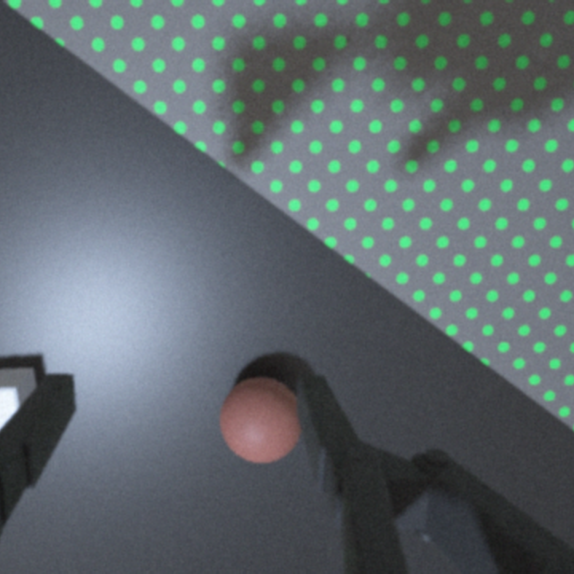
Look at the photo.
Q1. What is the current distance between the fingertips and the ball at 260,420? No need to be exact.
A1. Approx. 12 cm.

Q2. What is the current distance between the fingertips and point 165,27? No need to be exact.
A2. Approx. 18 cm.

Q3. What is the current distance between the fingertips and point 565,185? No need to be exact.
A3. Approx. 23 cm.

